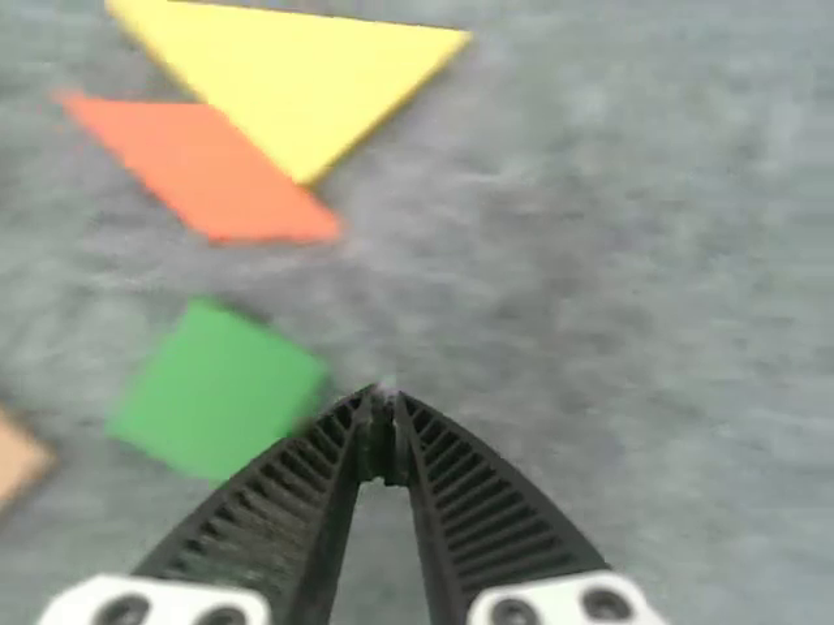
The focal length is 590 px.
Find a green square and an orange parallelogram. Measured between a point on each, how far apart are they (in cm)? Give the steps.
Green square: at (214, 383), depth ≈ 13.3 cm
Orange parallelogram: at (203, 171), depth ≈ 14.8 cm
Offset in the image plane ≈ 5.2 cm
Depth offset = 14.8 − 13.3 = 1.5 cm
Distance = √(offset in the image plane² + depth offset²) = √(5.2² + 1.5²) = 5.4 cm
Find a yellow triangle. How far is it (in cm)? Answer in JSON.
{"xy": [292, 70], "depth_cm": 16.0}
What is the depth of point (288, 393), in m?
0.135
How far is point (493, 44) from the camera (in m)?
0.177
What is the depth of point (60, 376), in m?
0.134
